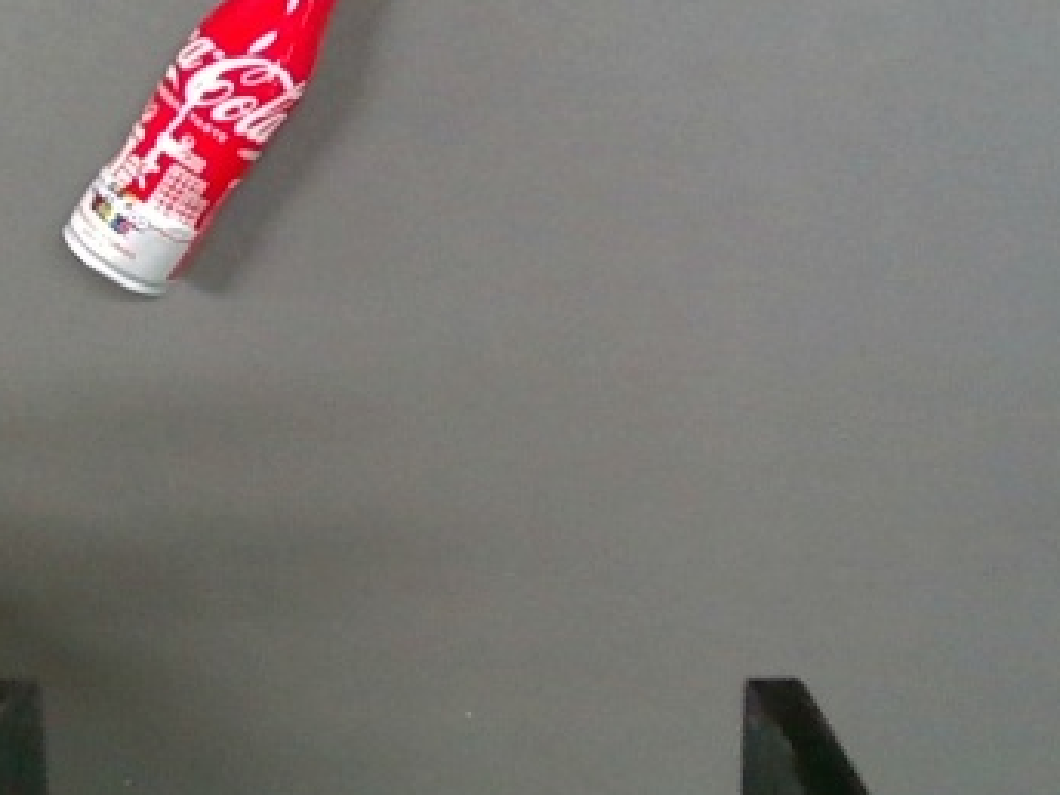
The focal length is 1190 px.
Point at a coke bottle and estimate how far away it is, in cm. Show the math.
Position in the image: (238, 75)
Opposite edges: (176, 56), (281, 126)
Size in pixels = sqrt((281 - 176)**2 + (126 - 56)**2) = 126 px
True size ~ 5.3 cm
Depth = focal length * true size / size in pixels = 1190 * 5.3 / 126 = 50.1 cm
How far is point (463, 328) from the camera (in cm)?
55.4
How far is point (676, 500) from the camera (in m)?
0.57
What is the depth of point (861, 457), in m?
0.56
